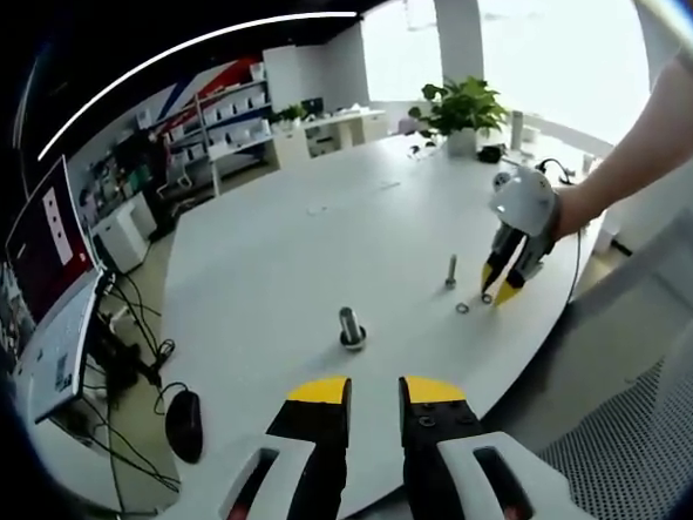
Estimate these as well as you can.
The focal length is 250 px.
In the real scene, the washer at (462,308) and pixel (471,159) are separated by 0.808m, point to point.
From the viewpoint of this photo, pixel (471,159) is 0.877m away.
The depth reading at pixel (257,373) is 0.312m.
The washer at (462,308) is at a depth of 0.337m.
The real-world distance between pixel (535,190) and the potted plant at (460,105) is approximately 0.821m.
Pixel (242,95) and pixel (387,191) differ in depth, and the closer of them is pixel (387,191).
